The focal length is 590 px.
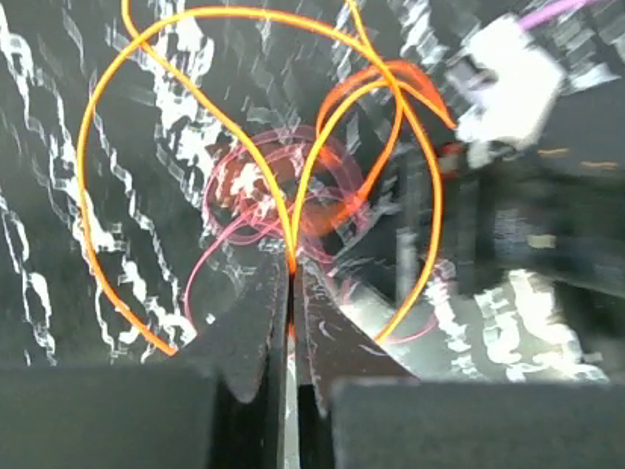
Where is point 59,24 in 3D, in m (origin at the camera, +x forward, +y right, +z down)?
(0.484, -0.214, -0.178)

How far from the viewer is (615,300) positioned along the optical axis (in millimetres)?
469

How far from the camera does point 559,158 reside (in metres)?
0.26

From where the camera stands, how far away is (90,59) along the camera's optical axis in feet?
1.58

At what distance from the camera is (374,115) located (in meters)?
0.50

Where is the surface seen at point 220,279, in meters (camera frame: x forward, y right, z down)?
(0.472, -0.074, 0.035)

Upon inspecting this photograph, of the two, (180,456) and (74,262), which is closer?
(180,456)

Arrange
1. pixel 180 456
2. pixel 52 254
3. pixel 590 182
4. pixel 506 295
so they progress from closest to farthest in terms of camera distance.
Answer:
pixel 180 456
pixel 590 182
pixel 52 254
pixel 506 295

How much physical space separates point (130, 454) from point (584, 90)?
0.29 meters

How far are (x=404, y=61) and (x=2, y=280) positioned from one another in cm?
37.7

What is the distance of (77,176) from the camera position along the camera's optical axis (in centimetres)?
46.4

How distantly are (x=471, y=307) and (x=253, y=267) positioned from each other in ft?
0.59

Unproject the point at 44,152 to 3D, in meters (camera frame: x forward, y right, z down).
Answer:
(0.470, -0.217, -0.067)

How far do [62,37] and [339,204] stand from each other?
273 mm

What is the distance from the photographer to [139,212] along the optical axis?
1.548 ft

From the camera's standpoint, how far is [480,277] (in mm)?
372

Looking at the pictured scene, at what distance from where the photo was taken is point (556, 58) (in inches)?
20.75

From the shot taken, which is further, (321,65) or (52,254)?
(321,65)

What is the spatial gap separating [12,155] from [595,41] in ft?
1.71

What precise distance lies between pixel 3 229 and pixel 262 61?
0.25m

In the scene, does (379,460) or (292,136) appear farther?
(292,136)

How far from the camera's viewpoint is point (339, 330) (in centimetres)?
10.1

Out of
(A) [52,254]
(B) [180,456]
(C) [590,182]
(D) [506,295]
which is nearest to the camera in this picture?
(B) [180,456]
